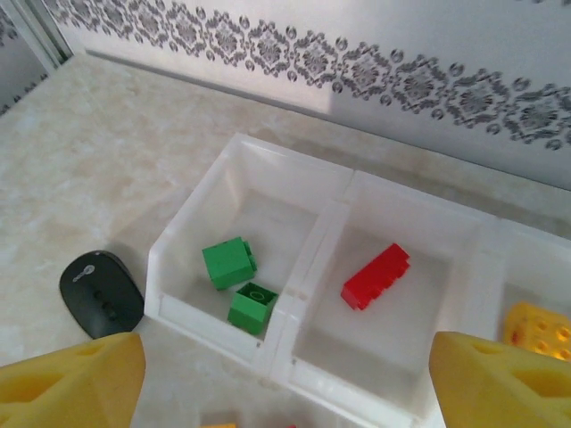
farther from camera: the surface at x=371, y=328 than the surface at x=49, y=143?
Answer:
no
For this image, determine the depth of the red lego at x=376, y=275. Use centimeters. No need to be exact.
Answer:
30 centimeters
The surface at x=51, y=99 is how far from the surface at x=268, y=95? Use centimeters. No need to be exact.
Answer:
32 centimeters
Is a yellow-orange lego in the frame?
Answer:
yes
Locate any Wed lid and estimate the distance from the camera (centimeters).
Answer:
no Wed lid in this image
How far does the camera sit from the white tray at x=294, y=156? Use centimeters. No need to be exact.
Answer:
32 centimeters
